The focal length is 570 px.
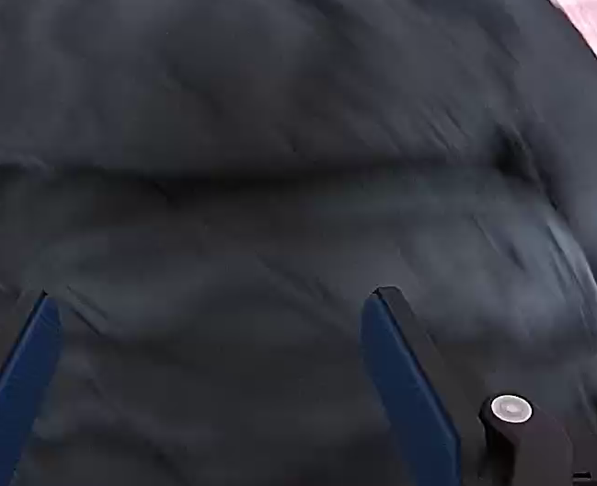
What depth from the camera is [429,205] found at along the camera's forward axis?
0.193 m

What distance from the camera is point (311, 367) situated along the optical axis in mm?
190

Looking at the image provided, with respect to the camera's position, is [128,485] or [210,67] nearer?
[128,485]

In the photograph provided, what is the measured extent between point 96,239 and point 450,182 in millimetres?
139

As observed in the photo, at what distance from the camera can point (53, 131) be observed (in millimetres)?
253

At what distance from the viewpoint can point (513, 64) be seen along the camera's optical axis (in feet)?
0.724

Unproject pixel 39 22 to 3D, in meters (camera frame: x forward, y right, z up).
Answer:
(0.304, -0.160, 0.134)

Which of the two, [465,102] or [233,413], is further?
[465,102]

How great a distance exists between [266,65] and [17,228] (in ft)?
0.461

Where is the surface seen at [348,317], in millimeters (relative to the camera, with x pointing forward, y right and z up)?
(197, 18, -26)

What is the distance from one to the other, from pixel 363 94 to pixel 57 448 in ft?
0.602

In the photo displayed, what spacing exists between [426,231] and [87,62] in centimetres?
19.8

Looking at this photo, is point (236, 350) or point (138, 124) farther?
point (138, 124)

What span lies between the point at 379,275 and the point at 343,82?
0.284 ft

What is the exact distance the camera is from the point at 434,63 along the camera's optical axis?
231 mm

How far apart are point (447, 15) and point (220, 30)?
11.2 centimetres

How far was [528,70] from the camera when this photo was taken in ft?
0.707

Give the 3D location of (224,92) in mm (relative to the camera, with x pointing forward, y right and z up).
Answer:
(244, -32, 67)

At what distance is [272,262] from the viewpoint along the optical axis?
20.3 centimetres

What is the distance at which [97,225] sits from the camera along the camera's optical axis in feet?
0.734

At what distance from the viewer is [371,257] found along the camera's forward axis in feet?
0.648
